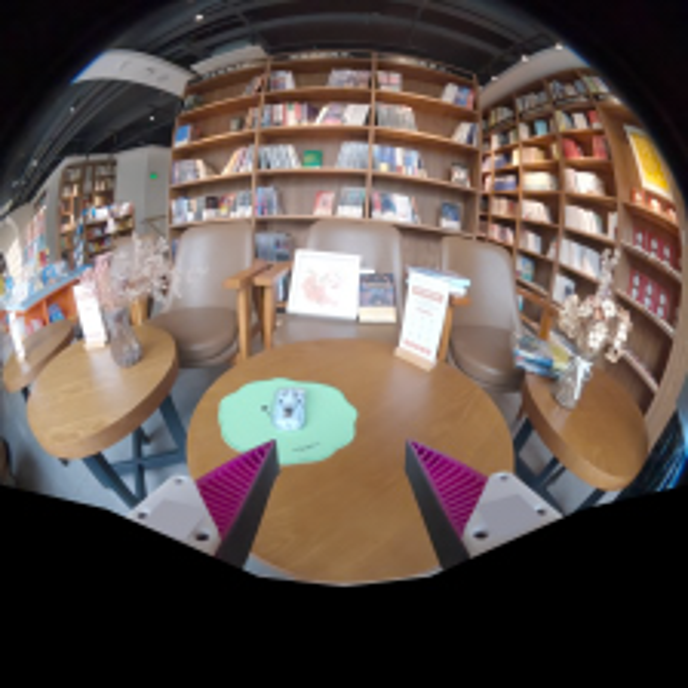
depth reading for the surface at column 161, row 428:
3 feet
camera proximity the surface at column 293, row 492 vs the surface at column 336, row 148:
the surface at column 293, row 492
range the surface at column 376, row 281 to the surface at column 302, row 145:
5 feet
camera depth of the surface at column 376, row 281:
4 feet
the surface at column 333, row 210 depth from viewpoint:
7 feet
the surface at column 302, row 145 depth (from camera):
6 feet
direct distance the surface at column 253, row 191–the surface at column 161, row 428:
6 feet
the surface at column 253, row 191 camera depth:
6 feet
